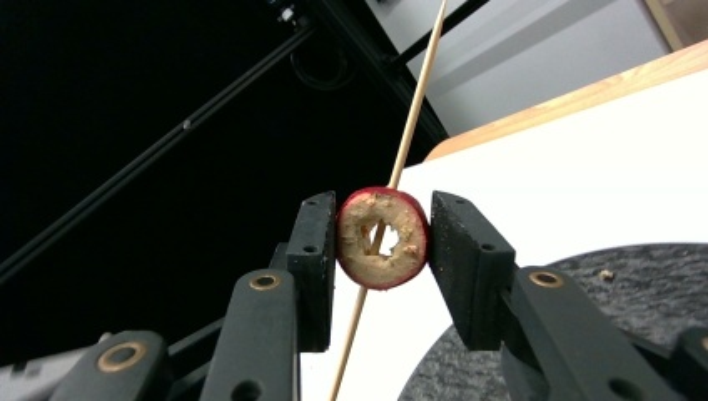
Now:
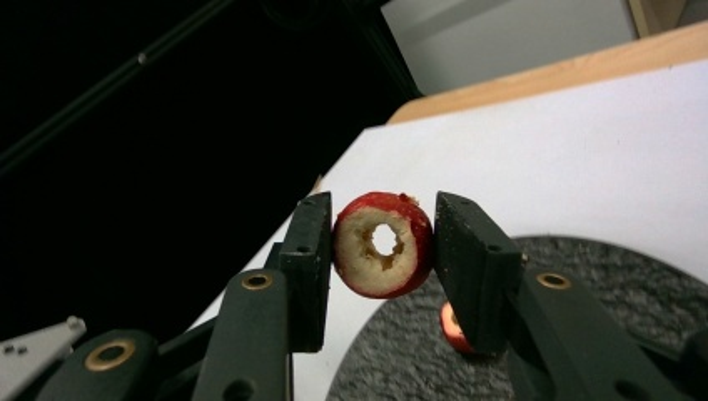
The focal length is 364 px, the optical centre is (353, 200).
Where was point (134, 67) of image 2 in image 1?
[179, 133]
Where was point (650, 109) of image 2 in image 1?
out of view
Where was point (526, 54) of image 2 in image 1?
[559, 92]
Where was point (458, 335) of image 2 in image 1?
hidden
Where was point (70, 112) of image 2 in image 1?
[122, 177]
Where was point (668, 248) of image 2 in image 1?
out of view
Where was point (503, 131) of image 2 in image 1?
[552, 149]
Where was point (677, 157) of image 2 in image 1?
out of view
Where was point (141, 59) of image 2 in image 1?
[185, 125]
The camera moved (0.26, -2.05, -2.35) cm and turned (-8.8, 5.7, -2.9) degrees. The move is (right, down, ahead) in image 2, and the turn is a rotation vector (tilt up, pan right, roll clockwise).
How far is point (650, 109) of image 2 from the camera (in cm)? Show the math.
Same point in image 1: out of view, so can't triangulate
Estimated depth ~ 26.2 cm
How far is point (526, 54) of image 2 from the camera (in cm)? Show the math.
Same point in image 1: (559, 92)
Lens distortion: small
Without the rotation = (559, 92) rotated by (8.8, -5.7, 2.9) degrees = (530, 45)
Parallax in y = 45 - 54 = -9 px, too small to triangulate
Estimated depth ~ 143.6 cm
